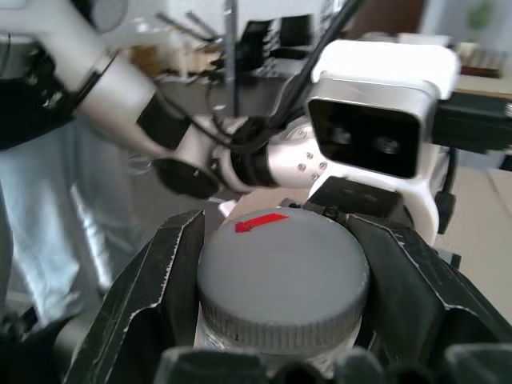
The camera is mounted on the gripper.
Q: I'm curious how wide the grey lid at (x=280, y=271) is. Measure in m. Number only.
A: 0.042
Q: What distance separates the grey lid at (x=280, y=271) from the camera (m)? Number only.
A: 0.080
